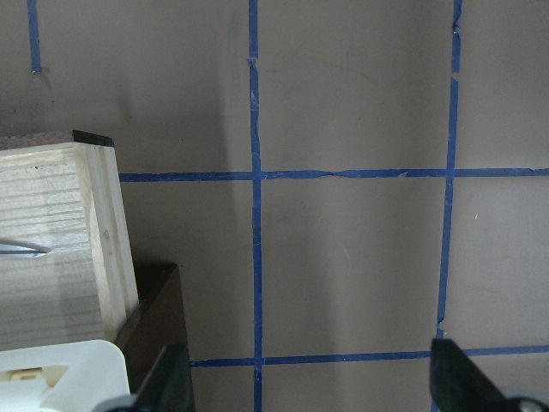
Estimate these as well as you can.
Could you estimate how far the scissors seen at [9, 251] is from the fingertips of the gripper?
12.6 inches
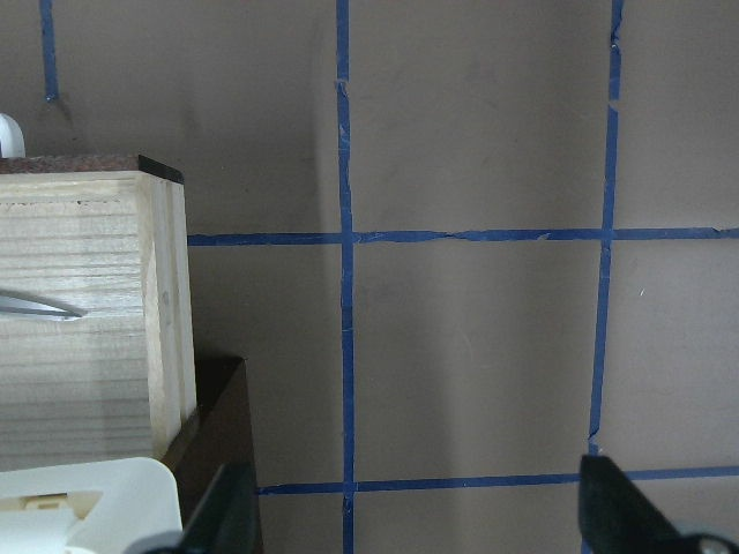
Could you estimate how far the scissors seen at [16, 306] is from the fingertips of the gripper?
12.5 inches
